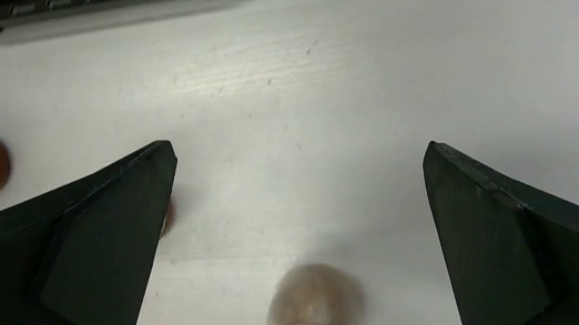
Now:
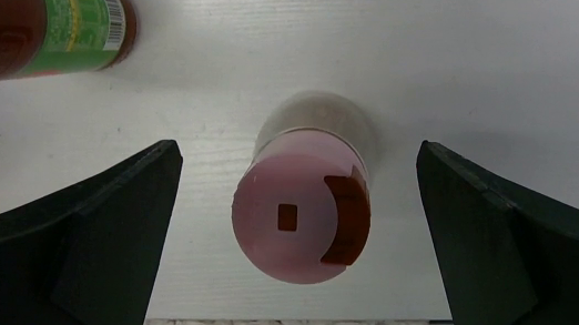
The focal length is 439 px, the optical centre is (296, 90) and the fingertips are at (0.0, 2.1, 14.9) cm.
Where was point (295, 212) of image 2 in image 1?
out of view
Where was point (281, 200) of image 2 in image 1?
out of view
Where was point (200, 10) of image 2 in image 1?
[221, 199]
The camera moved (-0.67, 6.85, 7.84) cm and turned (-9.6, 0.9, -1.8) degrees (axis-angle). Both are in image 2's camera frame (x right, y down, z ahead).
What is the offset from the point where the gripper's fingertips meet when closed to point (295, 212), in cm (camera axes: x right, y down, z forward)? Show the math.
Match in image 1: out of view, so can't triangulate
Estimated depth ≈ 14.1 cm
Right of the camera = (x − centre x) × depth ÷ focal length = (295 − 296) × 14.1 ÷ 439 = 0.0 cm
Down from the camera = (y − centre y) × depth ÷ focal length = (212 − 90) × 14.1 ÷ 439 = 3.9 cm
Offset = (right, down, depth) − fingertips = (0.0, 3.9, 14.1) − (0.0, 2.1, 14.9) = (0.0, 1.8, -0.8) cm
Between the fingers? yes
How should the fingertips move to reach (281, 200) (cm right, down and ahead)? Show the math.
Match in image 1: out of view, so can't triangulate
Estimated depth ≈ 14.2 cm
Right of the camera = (x − centre x) × depth ÷ focal length = (281 − 296) × 14.2 ÷ 439 = -0.5 cm
Down from the camera = (y − centre y) × depth ÷ focal length = (200 − 90) × 14.2 ÷ 439 = 3.6 cm
Offset = (right, down, depth) − fingertips = (-0.5, 3.6, 14.2) − (0.0, 2.1, 14.9) = (-0.5, 1.5, -0.7) cm
Between the fingers? yes
